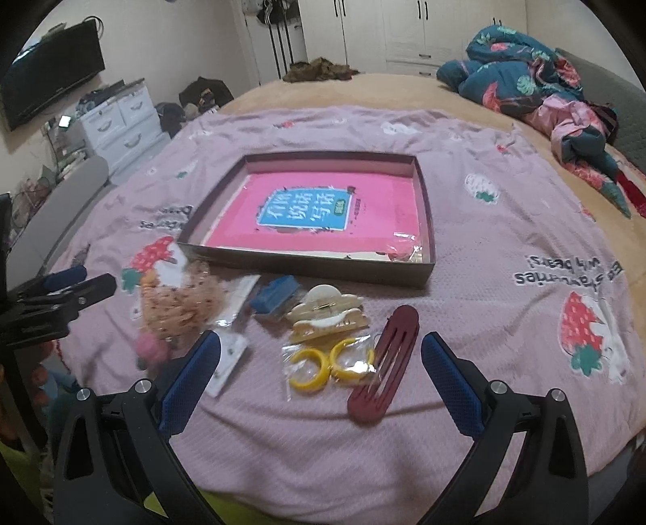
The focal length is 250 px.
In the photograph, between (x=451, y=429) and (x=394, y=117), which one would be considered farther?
(x=394, y=117)

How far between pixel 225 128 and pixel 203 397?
701mm

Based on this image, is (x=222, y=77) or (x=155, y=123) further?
(x=222, y=77)

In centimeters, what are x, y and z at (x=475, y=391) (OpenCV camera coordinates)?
(5.2, 4.2, 6.3)

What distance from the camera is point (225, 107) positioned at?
94.0 centimetres

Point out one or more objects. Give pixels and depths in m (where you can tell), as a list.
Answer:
- wall TV (48, 81)
- shallow brown box (307, 267): 0.250 m
- blue box (274, 299): 0.223 m
- dark red clip (385, 368): 0.184 m
- rumpled blue floral quilt (537, 81)

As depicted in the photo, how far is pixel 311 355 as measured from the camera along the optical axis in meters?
0.20

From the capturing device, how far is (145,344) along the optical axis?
0.19 meters

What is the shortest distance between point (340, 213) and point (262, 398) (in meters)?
0.24

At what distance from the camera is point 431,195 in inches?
12.84

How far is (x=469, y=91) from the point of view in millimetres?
770

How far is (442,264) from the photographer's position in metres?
0.26

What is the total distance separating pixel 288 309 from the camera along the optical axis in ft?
0.77

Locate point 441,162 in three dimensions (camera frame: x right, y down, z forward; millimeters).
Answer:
(216, -183, 380)

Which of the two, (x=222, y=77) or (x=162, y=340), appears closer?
(x=162, y=340)

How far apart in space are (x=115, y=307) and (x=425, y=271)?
39.8 centimetres

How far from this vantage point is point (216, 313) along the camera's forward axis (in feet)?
0.73

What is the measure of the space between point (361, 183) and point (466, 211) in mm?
164
